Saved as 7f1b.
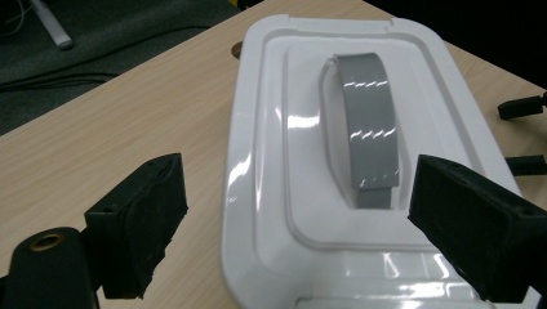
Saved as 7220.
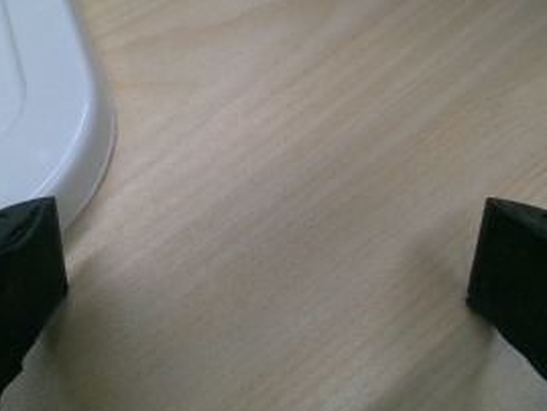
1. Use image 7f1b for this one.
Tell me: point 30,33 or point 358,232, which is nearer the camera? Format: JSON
{"result": "point 358,232"}
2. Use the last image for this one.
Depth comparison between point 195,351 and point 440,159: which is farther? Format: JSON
{"result": "point 440,159"}
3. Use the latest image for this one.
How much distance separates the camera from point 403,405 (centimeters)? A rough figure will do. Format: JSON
{"result_cm": 9}
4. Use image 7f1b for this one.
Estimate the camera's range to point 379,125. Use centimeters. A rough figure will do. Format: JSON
{"result_cm": 16}
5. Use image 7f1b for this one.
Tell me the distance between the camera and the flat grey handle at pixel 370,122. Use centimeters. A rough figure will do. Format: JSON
{"result_cm": 16}
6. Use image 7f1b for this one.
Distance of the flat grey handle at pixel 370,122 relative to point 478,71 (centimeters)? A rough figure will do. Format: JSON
{"result_cm": 37}
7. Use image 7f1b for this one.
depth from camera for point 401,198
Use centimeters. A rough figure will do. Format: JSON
{"result_cm": 17}
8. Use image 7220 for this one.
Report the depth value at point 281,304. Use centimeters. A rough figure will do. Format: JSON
{"result_cm": 10}
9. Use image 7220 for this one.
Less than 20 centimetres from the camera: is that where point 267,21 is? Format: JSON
{"result": true}
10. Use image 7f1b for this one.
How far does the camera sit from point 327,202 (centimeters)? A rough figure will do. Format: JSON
{"result_cm": 16}
